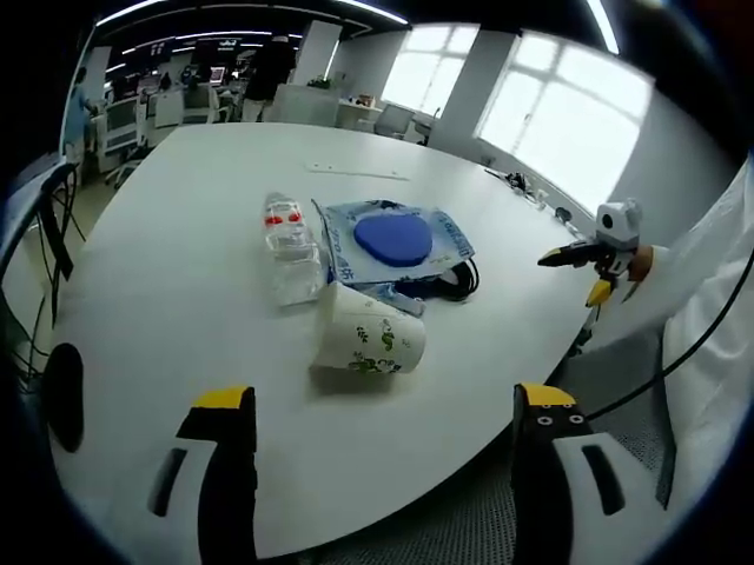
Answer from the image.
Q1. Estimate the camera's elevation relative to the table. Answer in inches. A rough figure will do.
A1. 8 inches

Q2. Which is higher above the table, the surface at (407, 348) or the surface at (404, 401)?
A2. The surface at (407, 348)

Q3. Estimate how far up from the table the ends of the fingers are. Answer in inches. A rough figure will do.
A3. 3 inches

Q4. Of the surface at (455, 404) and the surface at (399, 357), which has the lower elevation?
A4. The surface at (455, 404)

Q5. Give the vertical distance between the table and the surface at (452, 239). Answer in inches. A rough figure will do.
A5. 2 inches

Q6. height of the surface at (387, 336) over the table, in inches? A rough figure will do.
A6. 2 inches

